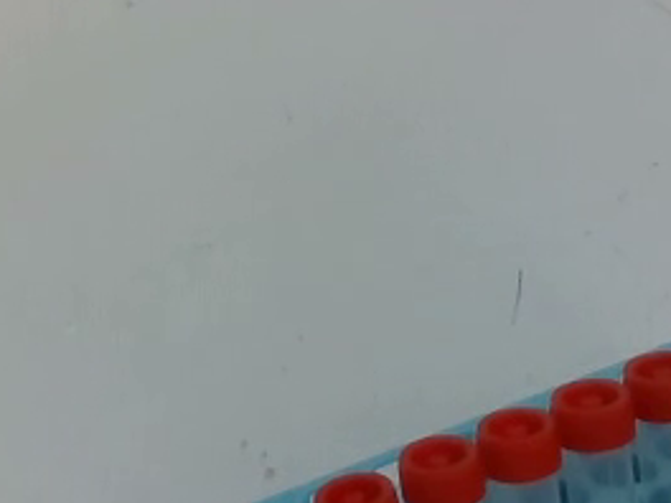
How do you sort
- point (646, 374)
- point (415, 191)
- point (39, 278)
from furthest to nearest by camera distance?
point (415, 191), point (39, 278), point (646, 374)

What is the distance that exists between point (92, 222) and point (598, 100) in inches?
10.41

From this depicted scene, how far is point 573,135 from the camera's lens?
2.507 feet

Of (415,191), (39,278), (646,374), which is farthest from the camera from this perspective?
(415,191)

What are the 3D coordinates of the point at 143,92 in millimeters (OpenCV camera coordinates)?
(-81, -67, 648)

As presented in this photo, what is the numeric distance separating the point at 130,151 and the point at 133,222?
0.031m

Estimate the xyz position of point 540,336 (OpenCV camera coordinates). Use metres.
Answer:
(0.102, 0.043, 0.783)

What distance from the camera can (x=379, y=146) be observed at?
71.2 cm

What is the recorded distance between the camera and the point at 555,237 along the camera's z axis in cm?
77.3

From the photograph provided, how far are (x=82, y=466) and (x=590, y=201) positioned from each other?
0.286 m

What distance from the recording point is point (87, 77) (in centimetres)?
63.5

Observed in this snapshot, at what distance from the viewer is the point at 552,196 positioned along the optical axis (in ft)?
2.517

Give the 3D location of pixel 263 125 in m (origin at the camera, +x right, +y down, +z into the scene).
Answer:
(-0.032, -0.055, 0.680)

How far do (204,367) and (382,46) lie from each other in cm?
16.4

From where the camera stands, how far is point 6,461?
25.79 inches

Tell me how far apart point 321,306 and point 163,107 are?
0.410ft

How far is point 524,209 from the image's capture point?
0.761 meters

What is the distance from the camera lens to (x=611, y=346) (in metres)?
0.808

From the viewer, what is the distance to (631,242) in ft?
2.620

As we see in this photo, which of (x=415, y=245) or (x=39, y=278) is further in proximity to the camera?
(x=415, y=245)

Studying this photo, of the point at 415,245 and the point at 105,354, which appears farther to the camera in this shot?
the point at 415,245

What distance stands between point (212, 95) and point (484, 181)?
151mm
